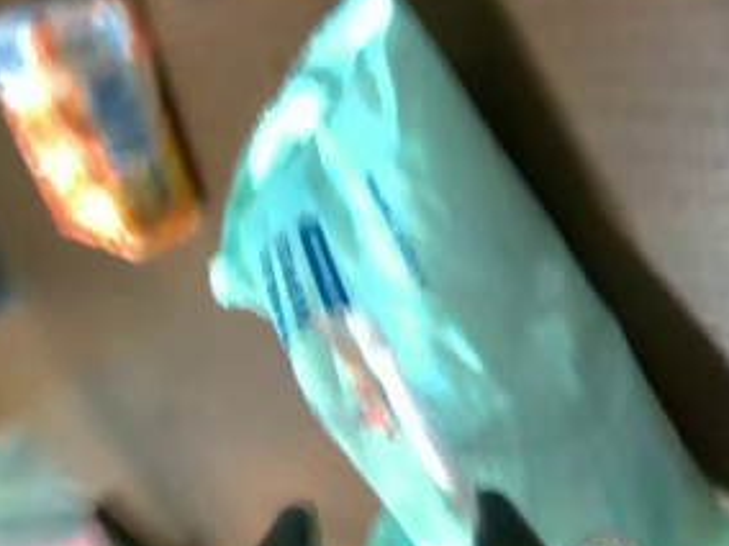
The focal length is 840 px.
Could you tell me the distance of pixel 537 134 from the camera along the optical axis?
0.14 metres

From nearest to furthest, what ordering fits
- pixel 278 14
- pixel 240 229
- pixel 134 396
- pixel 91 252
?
1. pixel 240 229
2. pixel 278 14
3. pixel 91 252
4. pixel 134 396

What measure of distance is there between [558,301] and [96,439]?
519 millimetres

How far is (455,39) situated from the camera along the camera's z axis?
0.15 m

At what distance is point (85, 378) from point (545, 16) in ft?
1.50

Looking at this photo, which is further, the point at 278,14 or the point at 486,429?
the point at 278,14

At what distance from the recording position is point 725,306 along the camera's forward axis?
13.1 cm

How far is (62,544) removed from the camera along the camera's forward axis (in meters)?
1.05

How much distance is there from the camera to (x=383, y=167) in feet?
0.44

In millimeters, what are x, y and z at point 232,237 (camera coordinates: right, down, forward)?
(-26, -7, 165)

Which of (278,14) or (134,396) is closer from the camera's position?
(278,14)

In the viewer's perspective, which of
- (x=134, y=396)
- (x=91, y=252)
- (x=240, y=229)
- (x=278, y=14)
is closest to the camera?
(x=240, y=229)

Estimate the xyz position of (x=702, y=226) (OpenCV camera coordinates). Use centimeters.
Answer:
(5.2, -0.7, 12.7)

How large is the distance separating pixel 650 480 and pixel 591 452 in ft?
0.04

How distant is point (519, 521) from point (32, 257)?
1.457ft

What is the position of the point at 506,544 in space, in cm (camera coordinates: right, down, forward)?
(1.3, 2.5, 7.7)

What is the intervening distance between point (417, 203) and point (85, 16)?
0.14 meters

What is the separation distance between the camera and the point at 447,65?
15.1 cm

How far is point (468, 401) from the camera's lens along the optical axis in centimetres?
13.5

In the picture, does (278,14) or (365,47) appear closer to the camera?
(365,47)

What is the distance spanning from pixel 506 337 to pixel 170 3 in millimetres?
136

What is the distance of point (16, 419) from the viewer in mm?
882

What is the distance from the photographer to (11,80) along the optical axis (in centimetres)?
23.7
